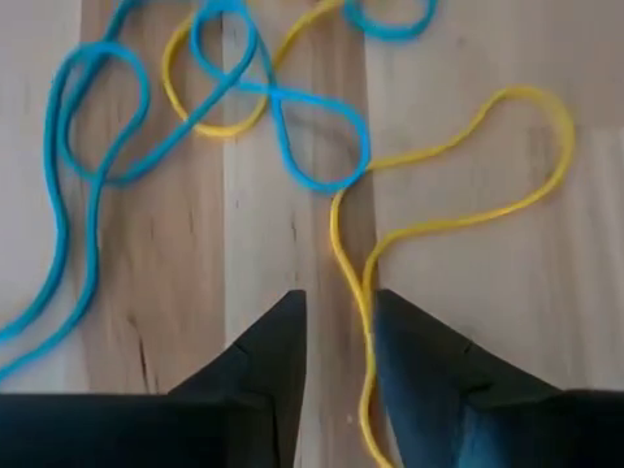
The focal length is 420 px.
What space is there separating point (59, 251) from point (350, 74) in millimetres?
99

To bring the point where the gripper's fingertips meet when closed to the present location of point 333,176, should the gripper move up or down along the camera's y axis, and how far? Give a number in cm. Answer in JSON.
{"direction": "up", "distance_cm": 3.7}

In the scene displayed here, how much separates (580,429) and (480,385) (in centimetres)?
2.3

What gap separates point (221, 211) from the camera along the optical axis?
4.76 inches

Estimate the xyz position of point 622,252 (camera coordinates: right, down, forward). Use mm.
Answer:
(92, 6, 125)

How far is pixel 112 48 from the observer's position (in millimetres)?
123

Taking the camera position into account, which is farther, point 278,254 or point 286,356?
point 278,254

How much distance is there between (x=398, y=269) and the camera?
12.1cm

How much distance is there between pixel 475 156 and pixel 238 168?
7.1 centimetres

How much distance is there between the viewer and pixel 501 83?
131mm

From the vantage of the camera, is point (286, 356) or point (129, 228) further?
point (129, 228)

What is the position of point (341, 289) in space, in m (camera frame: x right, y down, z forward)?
(0.008, 0.016, 0.119)

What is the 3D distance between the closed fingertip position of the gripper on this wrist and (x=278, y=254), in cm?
2.5

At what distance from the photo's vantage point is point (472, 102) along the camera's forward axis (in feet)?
0.425

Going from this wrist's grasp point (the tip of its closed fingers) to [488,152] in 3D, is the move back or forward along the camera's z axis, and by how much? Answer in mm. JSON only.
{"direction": "forward", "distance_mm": 18}

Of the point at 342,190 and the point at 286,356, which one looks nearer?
the point at 286,356

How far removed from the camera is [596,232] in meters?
0.126

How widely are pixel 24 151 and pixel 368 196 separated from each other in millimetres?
102

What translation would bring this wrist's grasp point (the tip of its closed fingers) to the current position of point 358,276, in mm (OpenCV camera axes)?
(5, -8, 11)

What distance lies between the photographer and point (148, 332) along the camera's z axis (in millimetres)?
115

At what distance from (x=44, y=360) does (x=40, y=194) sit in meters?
0.047

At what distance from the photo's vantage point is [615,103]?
0.132 metres

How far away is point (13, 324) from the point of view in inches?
4.41

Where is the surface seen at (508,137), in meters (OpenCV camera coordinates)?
(0.060, -0.029, 0.129)

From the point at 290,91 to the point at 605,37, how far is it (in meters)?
0.103
